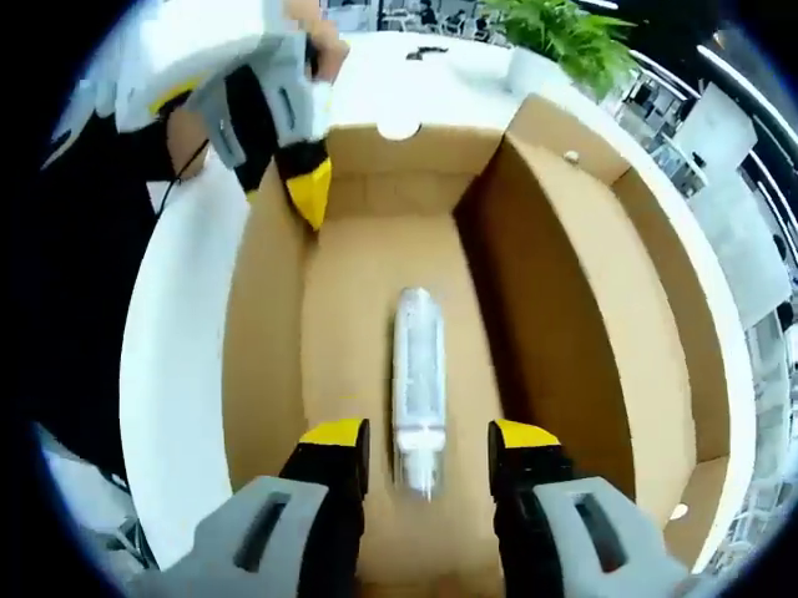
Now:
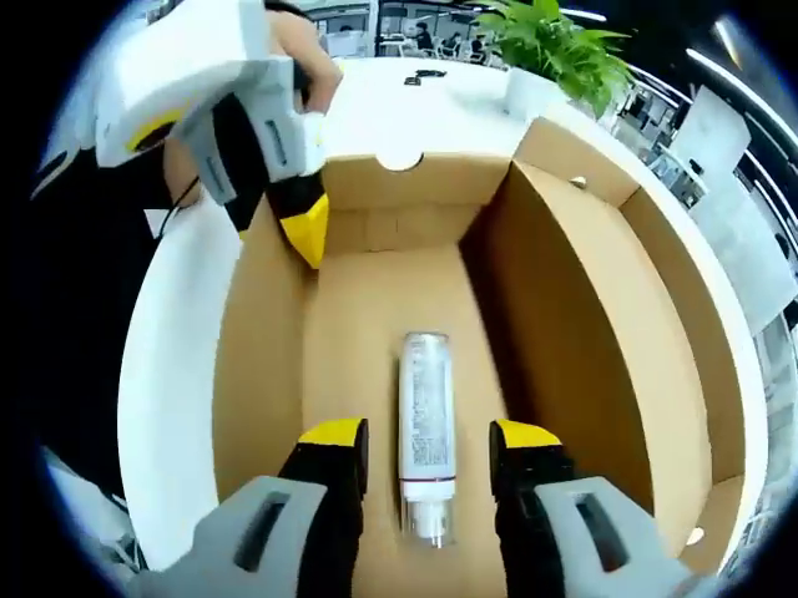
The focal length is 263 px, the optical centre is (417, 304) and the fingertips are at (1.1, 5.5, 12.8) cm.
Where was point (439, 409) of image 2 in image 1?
[431, 361]
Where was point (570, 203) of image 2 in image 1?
[561, 178]
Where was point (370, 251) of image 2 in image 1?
[369, 214]
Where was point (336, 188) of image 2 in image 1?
[338, 154]
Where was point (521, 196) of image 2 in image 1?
[513, 168]
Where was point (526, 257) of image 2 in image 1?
[516, 225]
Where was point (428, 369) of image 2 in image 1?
[421, 323]
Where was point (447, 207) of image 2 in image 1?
[442, 176]
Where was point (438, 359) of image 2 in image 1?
[430, 316]
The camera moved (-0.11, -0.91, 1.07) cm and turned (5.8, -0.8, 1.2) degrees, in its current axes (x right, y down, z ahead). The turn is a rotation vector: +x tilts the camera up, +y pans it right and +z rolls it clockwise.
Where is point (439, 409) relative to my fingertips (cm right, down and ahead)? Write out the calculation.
Same point in image 1: (431, 361)
Lens distortion: too large to triangulate
Estimated depth ≈ 12.6 cm
Right of the camera ≈ 1.1 cm
Down from the camera ≈ 5.3 cm
Offset = (right, down, depth) - fingertips = (1.1, 5.3, 12.6) - (1.1, 5.5, 12.8) = (0.0, -0.2, -0.2) cm
If I closed now, would that point be between the fingertips? yes
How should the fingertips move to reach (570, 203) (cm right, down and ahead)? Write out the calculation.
Same point in image 1: (561, 178)
Lens distortion: too large to triangulate
Estimated depth ≈ 14.1 cm
Right of the camera ≈ 9.9 cm
Down from the camera ≈ -6.6 cm
Offset = (right, down, depth) - fingertips = (9.9, -6.6, 14.1) - (1.1, 5.5, 12.8) = (8.8, -12.1, 1.3) cm
If I closed now, would that point be between the fingertips? no
